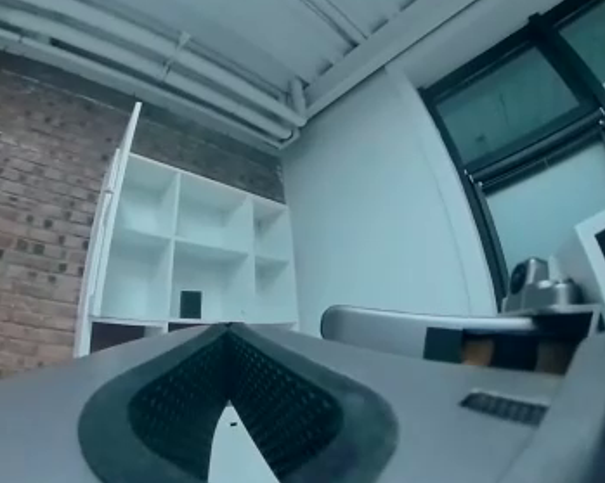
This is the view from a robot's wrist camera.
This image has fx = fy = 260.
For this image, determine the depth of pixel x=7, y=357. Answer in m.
0.564 metres
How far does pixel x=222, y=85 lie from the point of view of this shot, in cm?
138.2 centimetres
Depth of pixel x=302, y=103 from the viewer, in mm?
1748 millimetres
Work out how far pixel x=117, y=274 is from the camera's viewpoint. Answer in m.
0.925 metres
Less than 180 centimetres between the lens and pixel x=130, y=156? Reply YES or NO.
YES
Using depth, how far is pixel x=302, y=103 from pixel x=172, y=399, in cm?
197.4 centimetres
